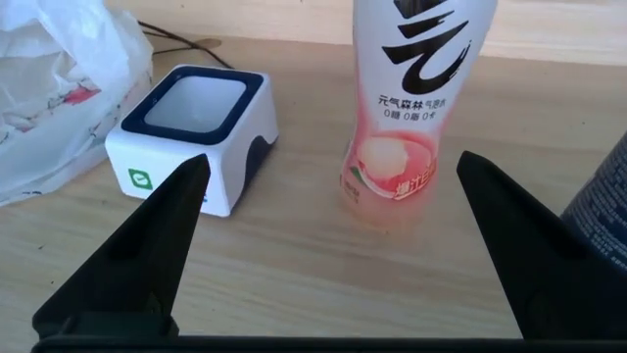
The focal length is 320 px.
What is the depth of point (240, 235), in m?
0.229
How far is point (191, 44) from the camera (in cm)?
50.3
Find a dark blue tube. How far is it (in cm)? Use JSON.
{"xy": [605, 201], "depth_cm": 17.5}
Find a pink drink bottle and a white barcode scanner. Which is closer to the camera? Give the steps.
Pink drink bottle: at (416, 108), depth: about 16.3 cm
White barcode scanner: at (196, 137), depth: about 21.4 cm
Depths: 16.3 < 21.4
Closer: pink drink bottle
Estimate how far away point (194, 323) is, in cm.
18.3
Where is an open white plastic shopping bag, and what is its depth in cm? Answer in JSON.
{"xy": [54, 98], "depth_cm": 37.6}
